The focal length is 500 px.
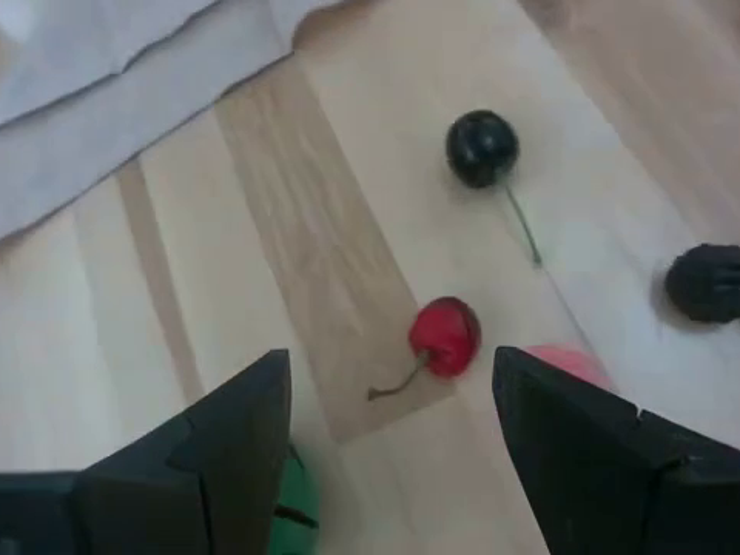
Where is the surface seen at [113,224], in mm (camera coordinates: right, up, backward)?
(-121, 25, -229)

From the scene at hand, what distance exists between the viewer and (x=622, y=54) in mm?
181

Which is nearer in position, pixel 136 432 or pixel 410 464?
pixel 410 464

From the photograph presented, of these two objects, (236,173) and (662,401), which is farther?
(236,173)

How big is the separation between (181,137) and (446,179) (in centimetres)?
12.8

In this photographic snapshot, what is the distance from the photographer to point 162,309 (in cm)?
20.8

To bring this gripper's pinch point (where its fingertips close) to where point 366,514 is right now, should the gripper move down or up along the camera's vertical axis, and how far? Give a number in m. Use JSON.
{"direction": "down", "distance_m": 0.059}

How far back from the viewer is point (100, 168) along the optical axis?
238 millimetres

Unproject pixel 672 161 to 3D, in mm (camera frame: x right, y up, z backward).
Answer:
(98, 38, -167)

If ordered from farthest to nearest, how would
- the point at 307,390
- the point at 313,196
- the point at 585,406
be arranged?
the point at 313,196, the point at 307,390, the point at 585,406

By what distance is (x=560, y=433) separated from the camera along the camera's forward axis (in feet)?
0.263

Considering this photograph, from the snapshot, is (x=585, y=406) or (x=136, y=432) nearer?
(x=585, y=406)

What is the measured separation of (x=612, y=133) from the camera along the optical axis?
17.5cm

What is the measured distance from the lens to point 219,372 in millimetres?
193

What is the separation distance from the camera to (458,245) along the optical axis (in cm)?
17.9

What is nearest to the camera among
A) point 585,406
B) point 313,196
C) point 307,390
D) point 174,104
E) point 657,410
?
point 585,406

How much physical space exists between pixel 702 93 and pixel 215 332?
0.634 feet

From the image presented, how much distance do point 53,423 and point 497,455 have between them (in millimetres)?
186

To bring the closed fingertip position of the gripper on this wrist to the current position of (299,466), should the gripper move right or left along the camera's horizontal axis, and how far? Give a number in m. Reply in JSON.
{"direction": "left", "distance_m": 0.026}

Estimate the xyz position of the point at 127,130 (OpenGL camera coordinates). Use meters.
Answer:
(-0.120, 0.073, -0.239)

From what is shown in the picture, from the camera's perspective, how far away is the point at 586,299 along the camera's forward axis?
16.3 cm

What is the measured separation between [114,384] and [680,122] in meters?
0.235

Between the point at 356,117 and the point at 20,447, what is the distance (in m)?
0.205

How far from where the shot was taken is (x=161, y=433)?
0.066m

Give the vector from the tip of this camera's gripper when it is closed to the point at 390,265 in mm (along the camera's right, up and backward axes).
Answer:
(3, 23, -75)

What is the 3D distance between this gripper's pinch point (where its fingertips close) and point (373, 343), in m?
0.069

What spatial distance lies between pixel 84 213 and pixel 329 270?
0.135 metres
